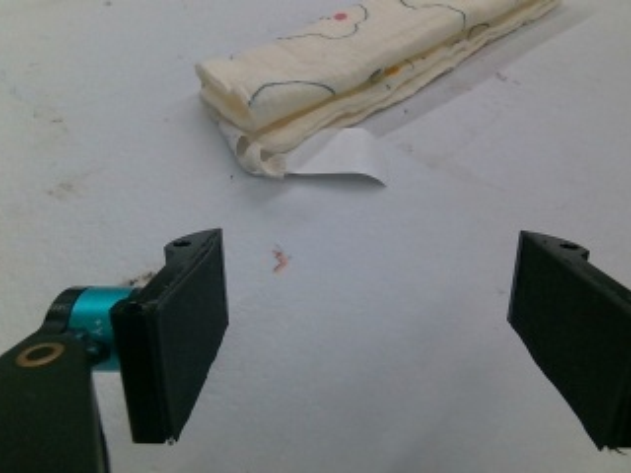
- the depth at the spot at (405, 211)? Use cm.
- 18.4 cm.
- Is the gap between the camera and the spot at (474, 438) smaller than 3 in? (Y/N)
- N.
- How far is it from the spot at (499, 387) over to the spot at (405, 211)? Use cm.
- 8.0 cm.
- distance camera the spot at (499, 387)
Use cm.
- 13.4 cm.
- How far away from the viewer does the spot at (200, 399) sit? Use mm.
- 130 mm.
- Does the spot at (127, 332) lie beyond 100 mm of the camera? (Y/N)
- N.
